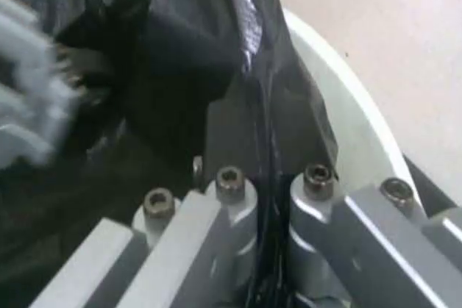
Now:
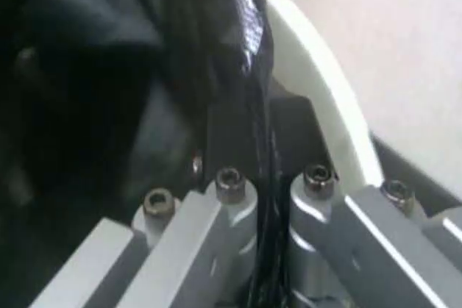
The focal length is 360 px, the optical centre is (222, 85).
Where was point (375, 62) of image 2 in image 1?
[414, 81]
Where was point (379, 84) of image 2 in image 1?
[415, 102]
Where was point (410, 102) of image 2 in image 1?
[446, 125]
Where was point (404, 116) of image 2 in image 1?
[437, 138]
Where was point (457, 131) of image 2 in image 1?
out of view
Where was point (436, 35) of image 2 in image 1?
out of view
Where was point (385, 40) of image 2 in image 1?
[428, 59]
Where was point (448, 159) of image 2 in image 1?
out of view
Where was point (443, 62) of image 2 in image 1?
out of view
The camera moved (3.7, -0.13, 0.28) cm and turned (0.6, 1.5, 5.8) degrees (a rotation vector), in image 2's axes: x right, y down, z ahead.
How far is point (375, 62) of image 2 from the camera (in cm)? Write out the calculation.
In image 1: (414, 81)
Lens distortion: small, but non-square pixels can throw off triangulation
Depth by eye: about 48.7 cm
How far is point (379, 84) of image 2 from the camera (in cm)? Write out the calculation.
In image 1: (415, 102)
Lens distortion: small
Without the rotation = (415, 102) rotated by (-0.6, -1.5, -5.8) degrees = (404, 87)
Parallax in x = 404 - 379 = 25 px
Pixels from centre = 404 - 222 = 182 px
Depth = (focal length * move right - pixels from centre * move ahead) / parallax = (360 * 3.7 - 182 * 0.28) / 25 = (1332 - 50.96) / 25 = 1281.04 / 25 = 51.2 cm
